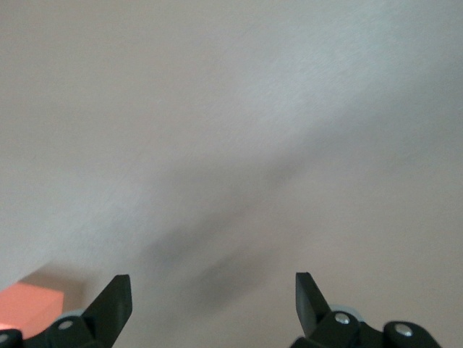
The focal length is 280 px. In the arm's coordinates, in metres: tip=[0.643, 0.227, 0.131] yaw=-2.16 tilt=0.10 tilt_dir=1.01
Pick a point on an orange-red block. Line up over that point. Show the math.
Orange-red block: pixel (30, 307)
Spot straight below the gripper: (235, 216)
Gap right in the image ≈ -0.212 m
Gap up in the image ≈ -0.090 m
Image right, in the arm's axes = (cos(yaw), sin(yaw)) = (cos(-2.16), sin(-2.16)) = (-0.556, -0.831)
Image up, in the arm's axes = (-sin(yaw), cos(yaw)) = (0.831, -0.556)
Move = gap right · image right + gap up · image up = -0.212 · (-0.556, -0.831) + (-0.090) · (0.831, -0.556) = (0.043, 0.226) m
Target = tip + move = (0.643, 0.227) + (0.043, 0.226) = (0.686, 0.453) m
Length of the move = √(0.043² + 0.226²) = 0.230 m
Already lined up (within 0.02 m)? 0.230 ≥ 0.02, so no
